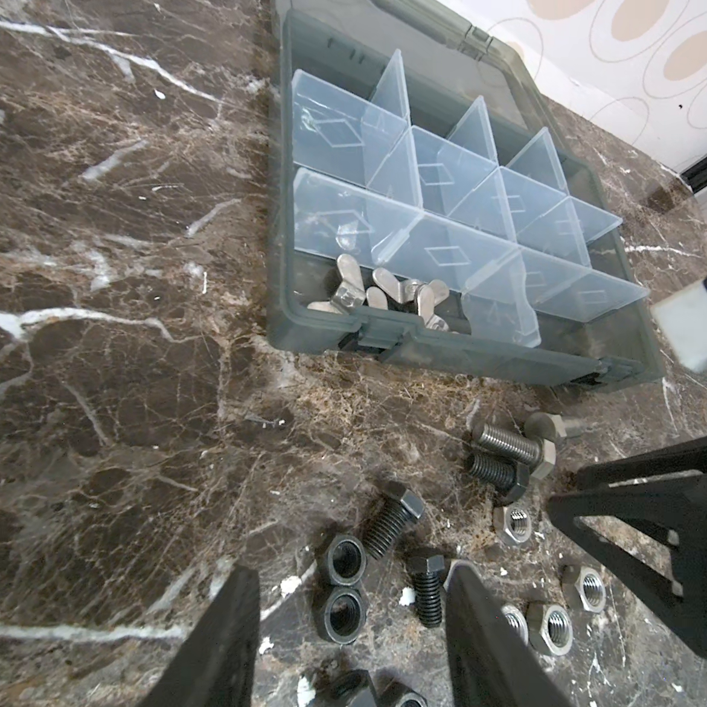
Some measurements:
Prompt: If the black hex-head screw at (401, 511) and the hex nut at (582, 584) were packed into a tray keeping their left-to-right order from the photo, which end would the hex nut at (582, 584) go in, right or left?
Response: Right.

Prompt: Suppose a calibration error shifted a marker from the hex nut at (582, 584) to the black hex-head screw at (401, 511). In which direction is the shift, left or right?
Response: Left.

